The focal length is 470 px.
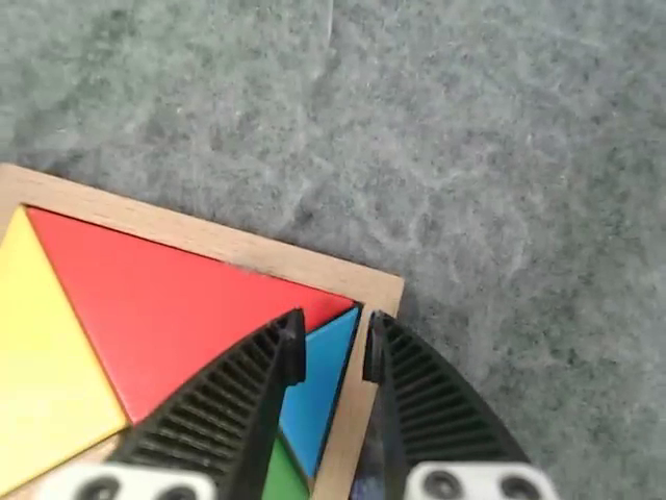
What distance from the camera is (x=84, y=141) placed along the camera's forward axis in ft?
0.493

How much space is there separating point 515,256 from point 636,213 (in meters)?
0.043

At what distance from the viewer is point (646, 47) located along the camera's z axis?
161mm

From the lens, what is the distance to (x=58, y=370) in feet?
0.425

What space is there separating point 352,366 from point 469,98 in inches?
3.71

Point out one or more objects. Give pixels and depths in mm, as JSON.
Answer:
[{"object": "blue triangle", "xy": [321, 391], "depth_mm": 134}]

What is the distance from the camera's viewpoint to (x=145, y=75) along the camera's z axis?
15.4cm

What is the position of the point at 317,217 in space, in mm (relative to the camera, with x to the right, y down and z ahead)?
(-4, -9, 150)

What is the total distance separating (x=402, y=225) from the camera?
150 mm

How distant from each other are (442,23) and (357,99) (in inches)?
1.55

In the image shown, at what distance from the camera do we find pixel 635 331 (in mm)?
149

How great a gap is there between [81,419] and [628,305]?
16.5cm

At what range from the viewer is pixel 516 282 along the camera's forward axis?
149 mm

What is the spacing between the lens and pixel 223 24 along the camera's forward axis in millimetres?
157

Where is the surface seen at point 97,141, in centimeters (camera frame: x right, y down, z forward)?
(-7.3, -3.3, 15.0)
